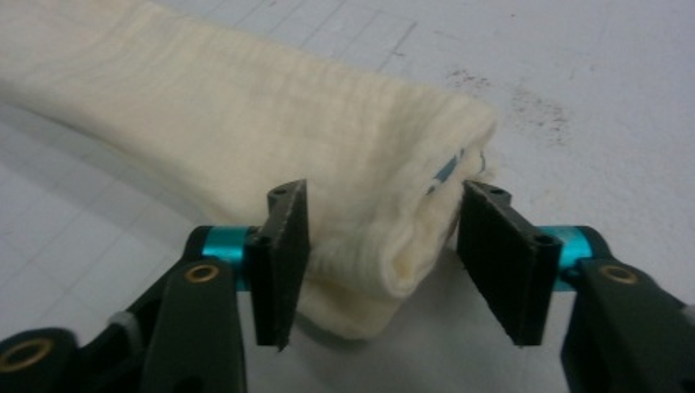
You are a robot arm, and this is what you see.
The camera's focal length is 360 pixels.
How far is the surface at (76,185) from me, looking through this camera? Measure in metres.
0.130 metres
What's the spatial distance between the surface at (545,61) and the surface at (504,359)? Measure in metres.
0.120 metres
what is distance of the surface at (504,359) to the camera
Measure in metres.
0.093 metres
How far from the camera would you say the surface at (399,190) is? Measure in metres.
0.090 metres
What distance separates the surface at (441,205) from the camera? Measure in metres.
0.094 metres
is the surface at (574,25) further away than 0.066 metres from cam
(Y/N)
Y
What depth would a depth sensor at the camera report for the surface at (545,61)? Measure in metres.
0.147 metres
